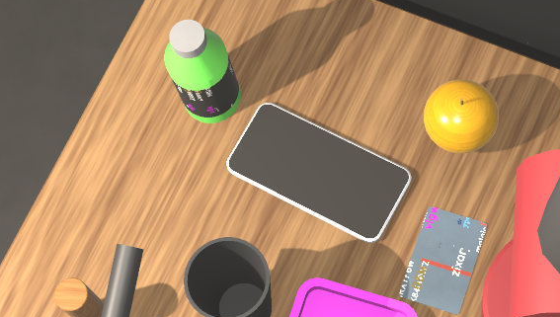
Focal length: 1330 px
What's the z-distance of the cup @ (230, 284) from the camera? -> Maybe 116.5 centimetres.
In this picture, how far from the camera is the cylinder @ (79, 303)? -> That's 109.7 centimetres.
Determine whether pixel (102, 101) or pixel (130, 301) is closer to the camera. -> Pixel (130, 301) sits closer.
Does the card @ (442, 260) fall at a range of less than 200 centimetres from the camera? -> yes
